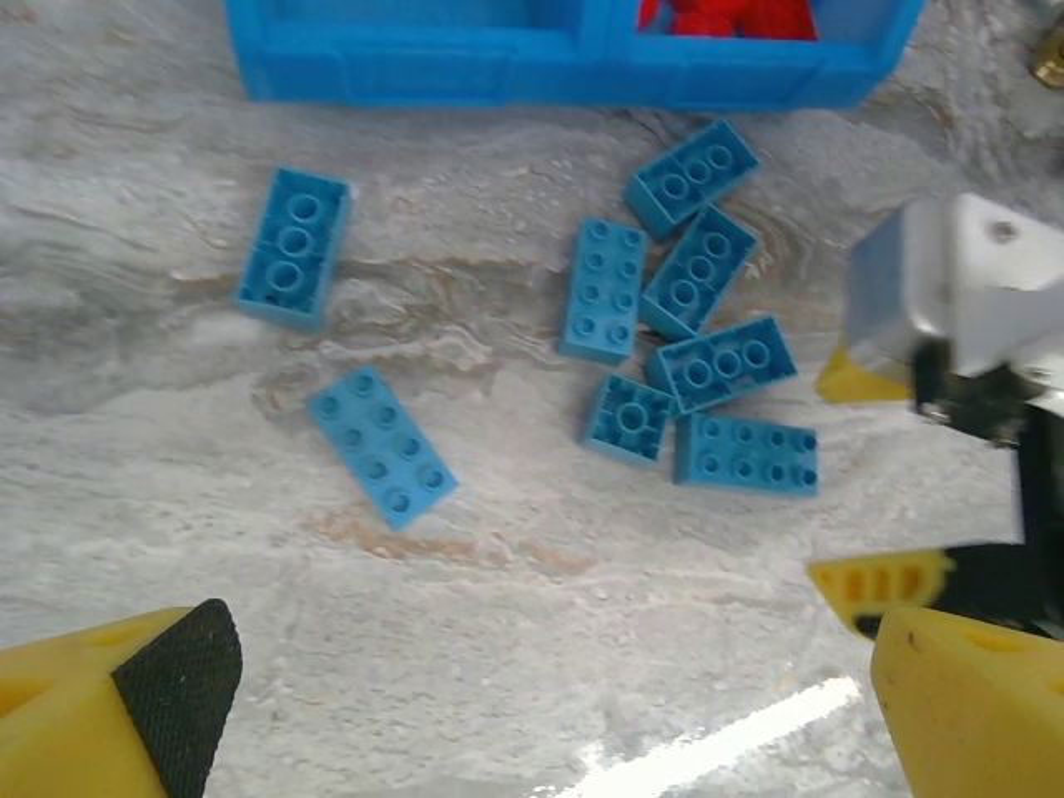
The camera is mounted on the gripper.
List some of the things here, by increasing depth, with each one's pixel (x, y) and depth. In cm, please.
- blue plastic bin: [343, 52], 26.3 cm
- blue toy brick: [374, 436], 26.3 cm
- blue toy brick: [300, 238], 27.7 cm
- blue toy brick: [629, 419], 29.0 cm
- blue toy brick: [712, 451], 29.3 cm
- blue toy brick: [607, 266], 30.3 cm
- blue toy brick: [727, 364], 30.6 cm
- blue toy brick: [712, 253], 32.3 cm
- blue toy brick: [672, 188], 32.3 cm
- red toy brick: [692, 24], 34.2 cm

